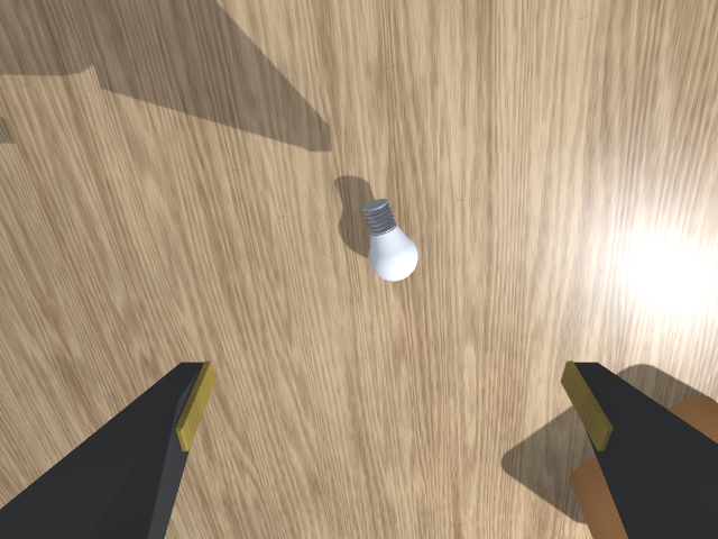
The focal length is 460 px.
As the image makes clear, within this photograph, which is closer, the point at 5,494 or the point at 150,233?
the point at 150,233

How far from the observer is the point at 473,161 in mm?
195

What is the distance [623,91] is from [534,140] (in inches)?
1.45

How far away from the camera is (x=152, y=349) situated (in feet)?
0.807

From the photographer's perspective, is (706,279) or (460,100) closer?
(460,100)

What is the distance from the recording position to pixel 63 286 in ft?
0.758

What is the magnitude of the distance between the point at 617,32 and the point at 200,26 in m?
0.159

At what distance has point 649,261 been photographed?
0.695 ft

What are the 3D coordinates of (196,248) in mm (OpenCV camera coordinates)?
(-78, -10, 219)

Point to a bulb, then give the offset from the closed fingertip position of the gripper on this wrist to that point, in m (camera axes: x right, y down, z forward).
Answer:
[388, 243], offset (0.004, -0.041, 0.059)

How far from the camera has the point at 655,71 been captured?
6.99 inches

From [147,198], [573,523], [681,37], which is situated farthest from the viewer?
[573,523]

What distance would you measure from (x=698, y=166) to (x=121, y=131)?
0.245 meters

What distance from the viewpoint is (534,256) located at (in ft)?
0.699

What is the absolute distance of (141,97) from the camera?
0.190 meters

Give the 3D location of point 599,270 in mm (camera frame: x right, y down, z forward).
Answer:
(113, 0, 215)

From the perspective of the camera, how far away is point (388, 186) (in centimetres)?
20.2

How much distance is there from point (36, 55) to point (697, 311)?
31.5cm
